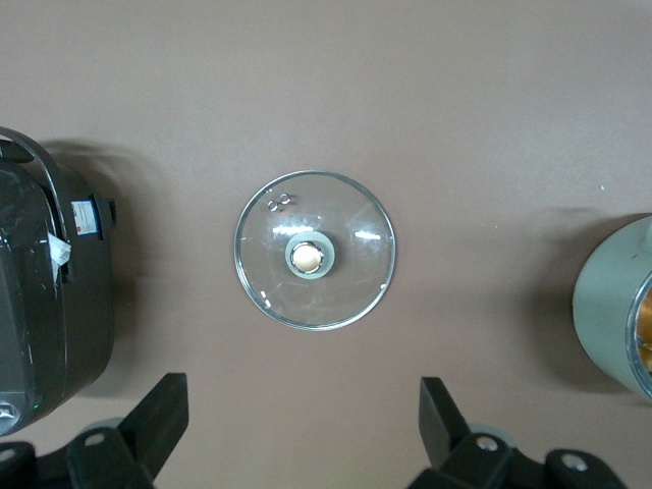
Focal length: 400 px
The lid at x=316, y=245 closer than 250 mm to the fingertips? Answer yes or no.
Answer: no
